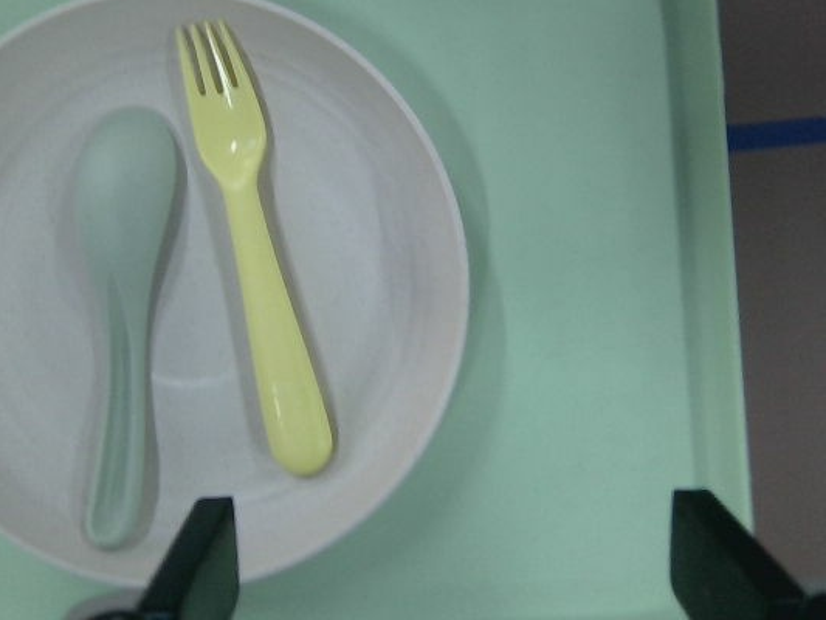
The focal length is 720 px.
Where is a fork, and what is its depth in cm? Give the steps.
Position in the image: (225, 107)
Edges: (203, 22), (312, 473)
Size in pixels = √((312 - 203)² + (473 - 22)²) = 464 px
True size ≈ 16.6 cm
Depth = focal length · true size / size in pixels = 720 · 16.6 / 464 = 25.8 cm
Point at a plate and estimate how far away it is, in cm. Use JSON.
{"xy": [0, 355], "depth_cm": 26.7}
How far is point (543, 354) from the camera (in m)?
0.267
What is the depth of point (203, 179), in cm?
26.7
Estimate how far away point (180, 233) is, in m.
0.267
